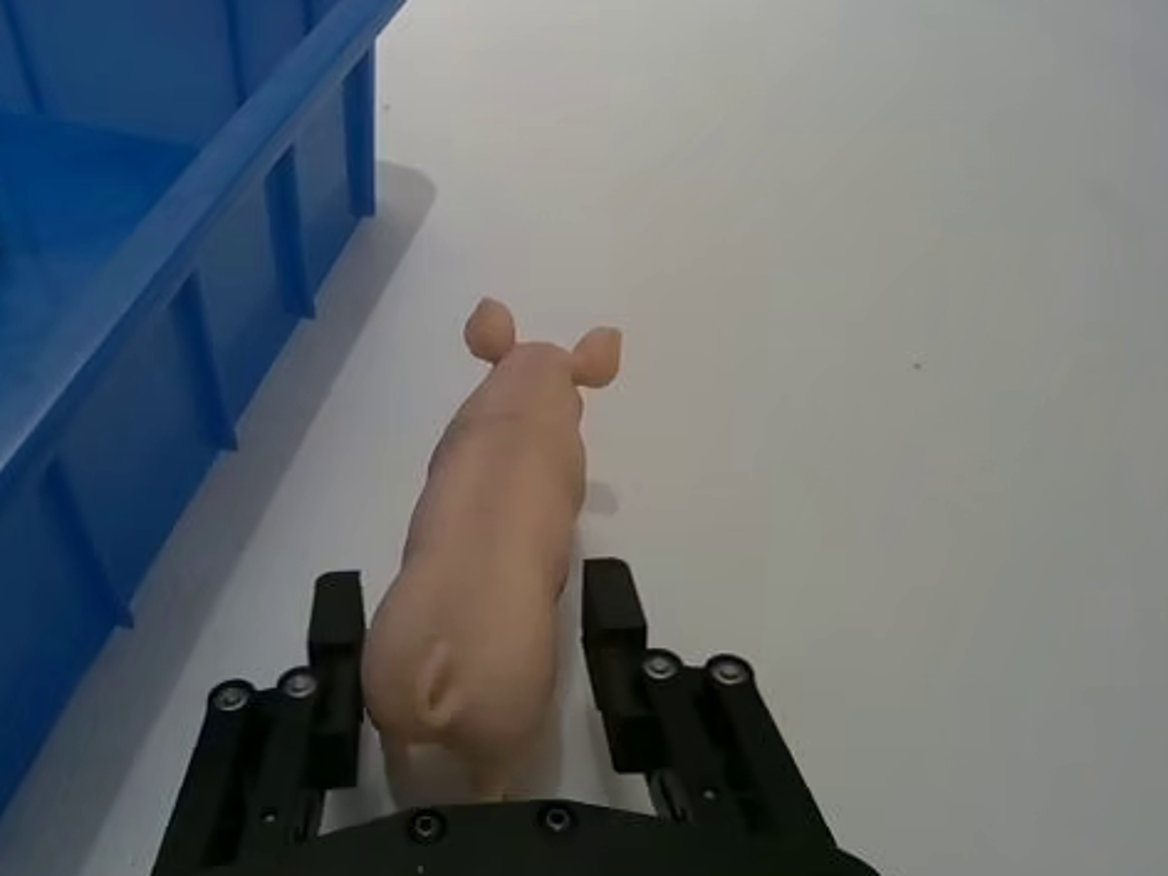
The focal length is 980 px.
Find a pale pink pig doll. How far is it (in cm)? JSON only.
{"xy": [459, 654], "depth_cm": 14.9}
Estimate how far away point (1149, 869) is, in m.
0.170
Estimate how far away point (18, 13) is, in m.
0.291
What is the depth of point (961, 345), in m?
0.266
